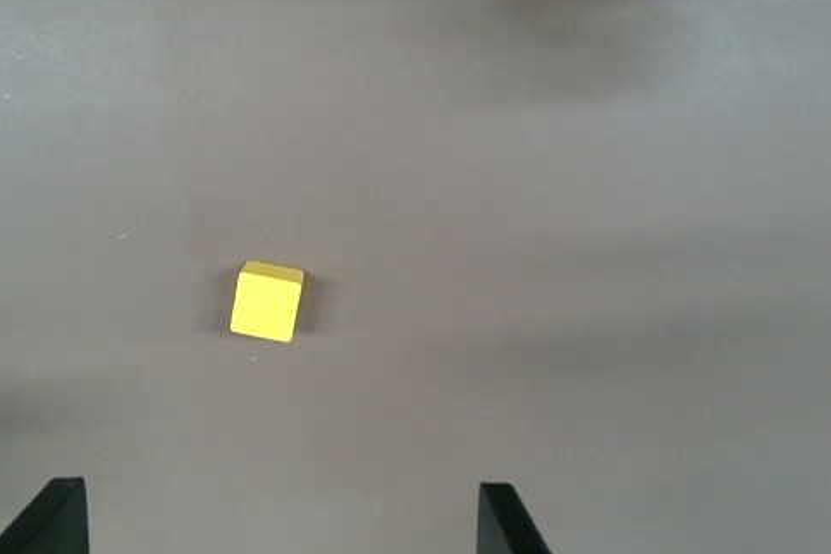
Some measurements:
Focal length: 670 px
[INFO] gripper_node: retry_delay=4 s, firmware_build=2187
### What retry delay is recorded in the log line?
The recorded retry delay is 4 s.

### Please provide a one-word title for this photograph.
Cube

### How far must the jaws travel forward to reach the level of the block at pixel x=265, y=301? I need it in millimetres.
~360 mm

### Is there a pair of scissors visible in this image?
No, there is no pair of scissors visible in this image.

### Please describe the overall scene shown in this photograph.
A single yellow cube rests on a plain, greyish-brown surface, left of the centre of the view. Two dark gripper fingers extend into the frame along the bottom edge. Soft shadows fall across the otherwise nearly empty surface.

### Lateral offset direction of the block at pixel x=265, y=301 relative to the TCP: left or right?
left

